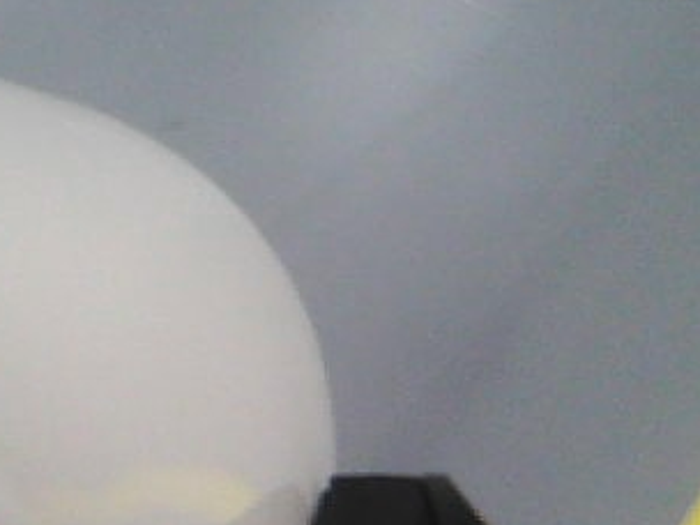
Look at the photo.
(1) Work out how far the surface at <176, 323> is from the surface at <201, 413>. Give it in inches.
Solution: 0.4 in.
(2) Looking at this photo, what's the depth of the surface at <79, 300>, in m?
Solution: 0.097 m.
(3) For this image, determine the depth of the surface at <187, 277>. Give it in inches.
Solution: 4.6 in.
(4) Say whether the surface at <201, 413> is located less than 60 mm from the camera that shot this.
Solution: No.
